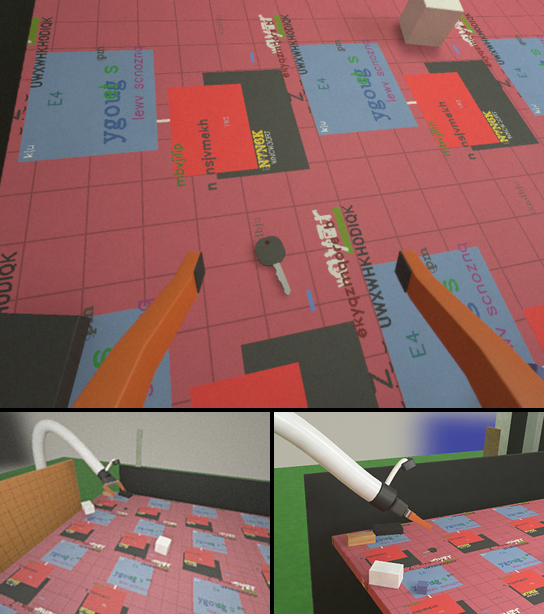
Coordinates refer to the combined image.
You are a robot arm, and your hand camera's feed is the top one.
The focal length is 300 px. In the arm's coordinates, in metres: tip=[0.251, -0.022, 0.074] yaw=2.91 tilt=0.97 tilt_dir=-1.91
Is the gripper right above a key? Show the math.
Key: at (273, 258)
Going straight down, the gripper lands at: (276, 292)
Gap right in the image ≈ -0.003 m
Gap up in the image ≈ 0.027 m
Image right, in the arm's axes = (cos(yaw), sin(yaw)) = (cos(2.91), sin(2.91)) = (-0.973, 0.230)
Image up, in the arm's axes = (-sin(yaw), cos(yaw)) = (-0.230, -0.973)
Move = gap right × image right + gap up × image up = -0.003 × (-0.973, 0.230) + 0.027 × (-0.230, -0.973) = (-0.003, -0.027) m
New position = tip + move = (0.251, -0.022) + (-0.003, -0.027) = (0.248, -0.049) m
Distance to move = √((-0.003)² + (-0.027)²) = 0.027 m
Lined up (within 0.02 m)? 0.027 ≥ 0.02, so no
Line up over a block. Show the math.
Block: at (429, 20)
Going straight down, the gripper lands at: (276, 292)
Gap right in the image ≈ 0.194 m
Gap up in the image ≈ 0.332 m
Image right, in the arm's axes = (cos(yaw), sin(yaw)) = (cos(2.91), sin(2.91)) = (-0.973, 0.230)
Image up, in the arm's axes = (-sin(yaw), cos(yaw)) = (-0.230, -0.973)
Move = gap right × image right + gap up × image up = 0.194 × (-0.973, 0.230) + 0.332 × (-0.230, -0.973) = (-0.265, -0.278) m
New position = tip + move = (0.251, -0.022) + (-0.265, -0.278) = (-0.014, -0.300) m
Distance to move = √((-0.265)² + (-0.278)²) = 0.384 m
Lined up before moving (within 0.02 m)? 0.384 ≥ 0.02, so no
